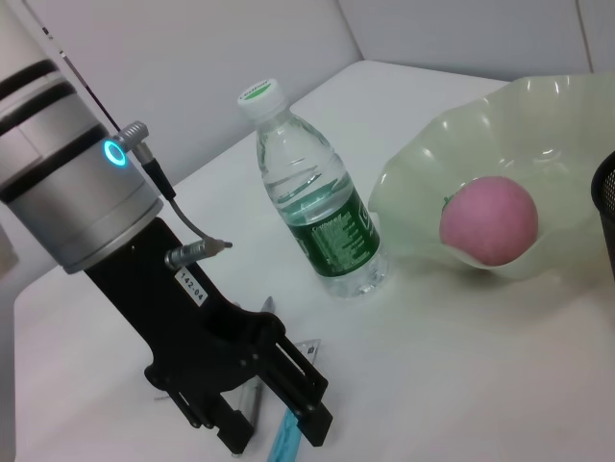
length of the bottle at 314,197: 0.179 m.
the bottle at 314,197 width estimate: 0.057 m.
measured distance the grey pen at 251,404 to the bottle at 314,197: 0.153 m.
